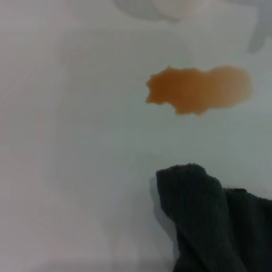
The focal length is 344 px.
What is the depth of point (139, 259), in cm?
21.1
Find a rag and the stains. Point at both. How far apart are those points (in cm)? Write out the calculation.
Rag: pixel (225, 227), depth ≈ 19.6 cm
Stains: pixel (198, 89), depth ≈ 26.4 cm
Offset across the image ≈ 8.8 cm
Depth offset = 26.4 − 19.6 = 6.8 cm
Straight-line distance = √(offset across the image² + depth offset²) = √(8.8² + 6.8²) = 11.1 cm
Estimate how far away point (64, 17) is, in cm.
28.9
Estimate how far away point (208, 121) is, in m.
0.253
